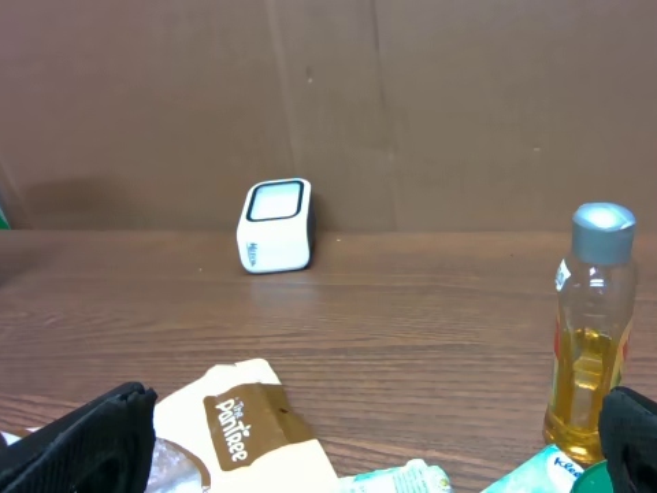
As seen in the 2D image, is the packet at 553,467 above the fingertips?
no
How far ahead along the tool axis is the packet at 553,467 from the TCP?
about 10 centimeters
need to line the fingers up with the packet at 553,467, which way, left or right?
right
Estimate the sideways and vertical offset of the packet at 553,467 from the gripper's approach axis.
9 centimeters to the right; 15 centimeters down
